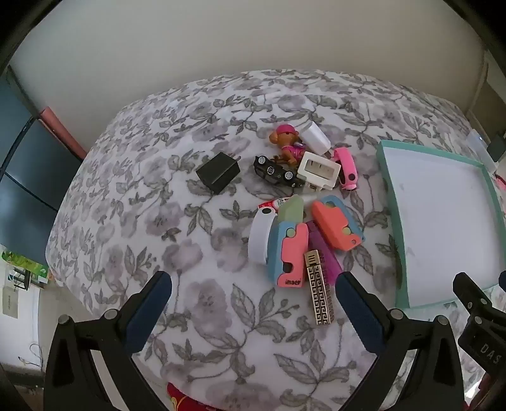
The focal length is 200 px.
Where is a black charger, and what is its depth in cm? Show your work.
Location: (218, 174)
Edge pixels: (204, 185), (232, 158)
Apparent span = √((232 - 204)² + (185 - 158)²) = 39 px
True span ≈ 5.5 cm
Distance = focal length × true span / apparent span = 200 × 5.5 / 39 = 28.2 cm
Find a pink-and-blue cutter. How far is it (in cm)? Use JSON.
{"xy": [287, 253], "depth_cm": 19.6}
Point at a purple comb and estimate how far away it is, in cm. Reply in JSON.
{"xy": [322, 253], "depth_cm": 20.1}
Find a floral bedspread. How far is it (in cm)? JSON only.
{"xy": [132, 196], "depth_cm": 32.6}
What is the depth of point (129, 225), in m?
0.297
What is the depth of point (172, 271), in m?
0.243
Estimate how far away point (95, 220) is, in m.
0.333
